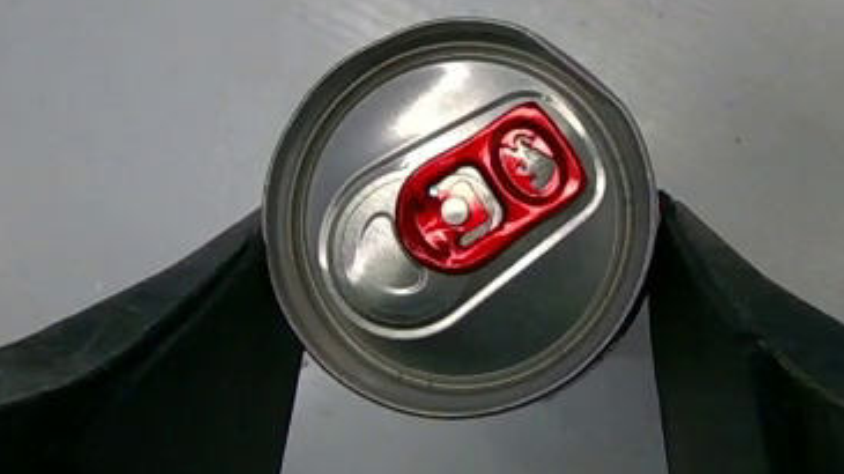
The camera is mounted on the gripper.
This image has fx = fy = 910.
(1) Please work out how wide the can @ column 458, row 204 is. Use m.
Solution: ~0.050 meters
(2) From where this photo was taken, how far away is the can @ column 458, row 204 in m?
Solution: ~0.116 meters
